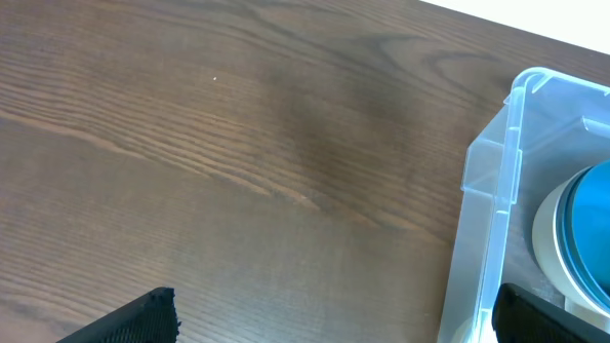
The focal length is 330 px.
**Find: distance between gripper tips and the blue bowl at (607, 227). Use centimetres.**
43.1

